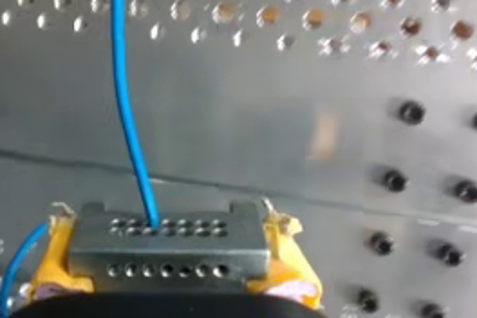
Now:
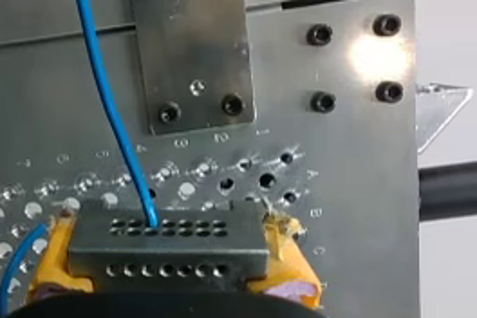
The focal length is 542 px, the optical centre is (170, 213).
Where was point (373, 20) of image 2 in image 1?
out of view
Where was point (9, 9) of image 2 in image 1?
out of view
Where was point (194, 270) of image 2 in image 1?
moved
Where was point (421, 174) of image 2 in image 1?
out of view
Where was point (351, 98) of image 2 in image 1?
out of view
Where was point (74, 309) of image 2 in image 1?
on the gripper
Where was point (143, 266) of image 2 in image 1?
moved
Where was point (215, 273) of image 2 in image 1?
moved
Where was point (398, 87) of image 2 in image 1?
out of view
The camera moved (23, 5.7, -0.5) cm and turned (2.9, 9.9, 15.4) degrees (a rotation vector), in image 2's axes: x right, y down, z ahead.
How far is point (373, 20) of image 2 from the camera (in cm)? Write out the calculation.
Match in image 1: out of view, so can't triangulate
Depth by eye ≈ 26.8 cm
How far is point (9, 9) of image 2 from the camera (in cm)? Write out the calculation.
Match in image 1: out of view, so can't triangulate
Depth by eye ≈ 26.2 cm
